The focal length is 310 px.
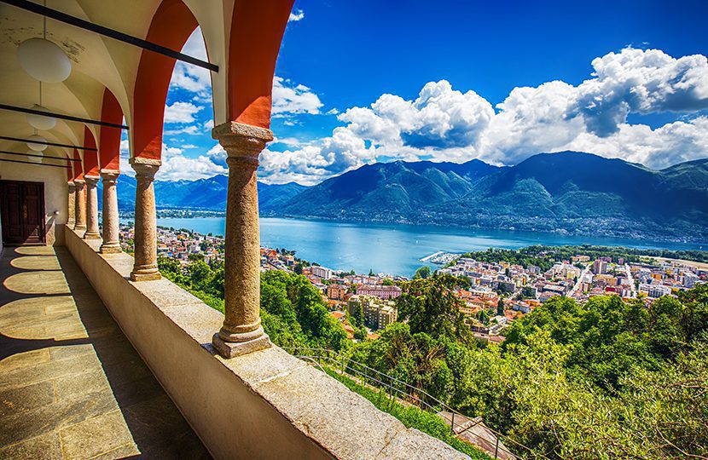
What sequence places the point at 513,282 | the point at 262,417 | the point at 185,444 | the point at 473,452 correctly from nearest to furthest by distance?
the point at 262,417, the point at 185,444, the point at 473,452, the point at 513,282

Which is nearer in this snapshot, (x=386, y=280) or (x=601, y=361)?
(x=601, y=361)

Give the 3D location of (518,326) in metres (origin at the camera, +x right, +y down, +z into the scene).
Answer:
(10.67, 6.29, 19.95)

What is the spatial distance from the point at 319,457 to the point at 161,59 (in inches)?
166

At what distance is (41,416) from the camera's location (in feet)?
7.13

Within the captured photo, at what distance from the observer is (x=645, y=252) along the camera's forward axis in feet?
237

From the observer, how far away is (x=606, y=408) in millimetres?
8281

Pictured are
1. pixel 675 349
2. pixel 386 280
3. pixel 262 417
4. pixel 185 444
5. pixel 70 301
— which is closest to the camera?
pixel 262 417

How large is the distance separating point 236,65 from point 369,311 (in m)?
33.4

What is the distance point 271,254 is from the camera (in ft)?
173

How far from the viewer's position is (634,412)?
27.0 feet

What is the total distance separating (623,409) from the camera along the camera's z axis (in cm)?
890

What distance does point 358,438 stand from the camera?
1.24 meters

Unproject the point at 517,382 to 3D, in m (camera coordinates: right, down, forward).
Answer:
(5.98, 5.58, 11.25)

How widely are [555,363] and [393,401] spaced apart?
30.0 ft

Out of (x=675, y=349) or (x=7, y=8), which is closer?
(x=7, y=8)

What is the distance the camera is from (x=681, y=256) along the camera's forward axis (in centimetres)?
6606

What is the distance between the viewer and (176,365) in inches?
94.5

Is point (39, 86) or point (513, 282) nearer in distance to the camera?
point (39, 86)

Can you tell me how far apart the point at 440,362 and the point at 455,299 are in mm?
3612

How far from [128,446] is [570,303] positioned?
89.0 feet

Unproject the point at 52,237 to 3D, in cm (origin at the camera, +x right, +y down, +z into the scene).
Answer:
(-935, 22, 952)

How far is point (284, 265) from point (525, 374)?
1492 inches
